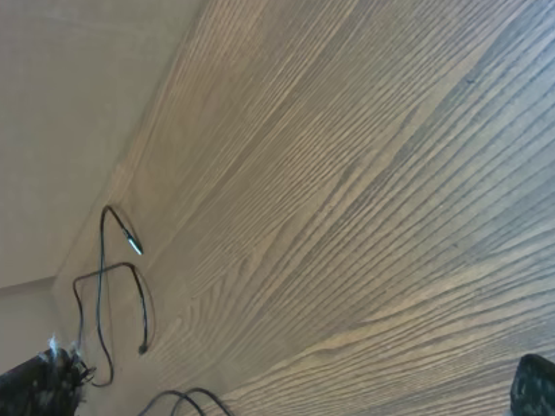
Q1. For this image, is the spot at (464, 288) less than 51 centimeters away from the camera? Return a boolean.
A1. true

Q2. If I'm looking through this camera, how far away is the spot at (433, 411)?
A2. 35.5 centimeters

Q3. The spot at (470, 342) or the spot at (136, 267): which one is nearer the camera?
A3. the spot at (470, 342)

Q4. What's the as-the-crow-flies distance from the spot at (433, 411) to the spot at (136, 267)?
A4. 49.2 centimeters

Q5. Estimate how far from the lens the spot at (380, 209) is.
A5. 36.6 centimeters

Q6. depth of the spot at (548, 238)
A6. 27.7 centimeters

